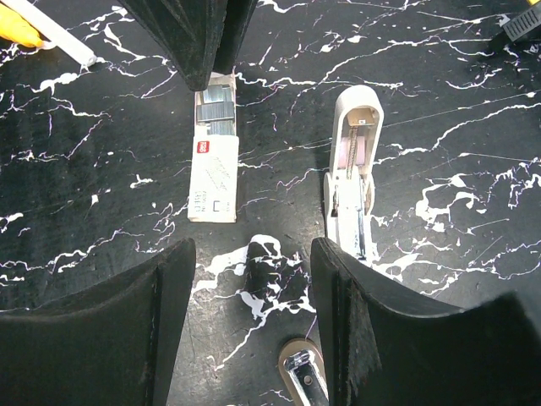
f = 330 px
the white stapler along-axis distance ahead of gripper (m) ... 0.054
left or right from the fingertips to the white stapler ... right
